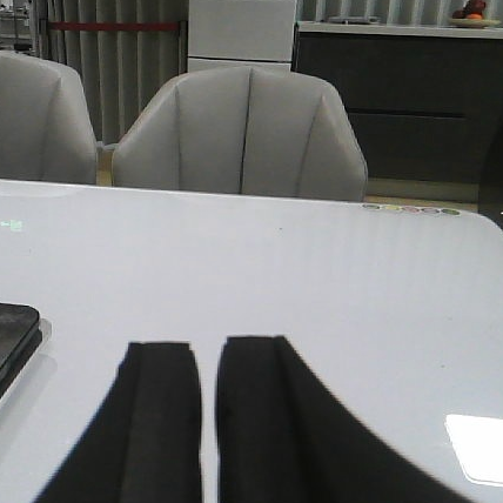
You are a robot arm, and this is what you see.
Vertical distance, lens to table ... 27 cm.
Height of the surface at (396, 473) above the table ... 21 cm.
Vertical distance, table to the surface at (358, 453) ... 21 cm.
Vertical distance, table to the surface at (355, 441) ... 21 cm.
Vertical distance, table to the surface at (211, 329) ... 0 cm.
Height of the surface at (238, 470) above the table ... 21 cm.
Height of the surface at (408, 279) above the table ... 0 cm.
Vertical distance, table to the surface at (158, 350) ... 20 cm.
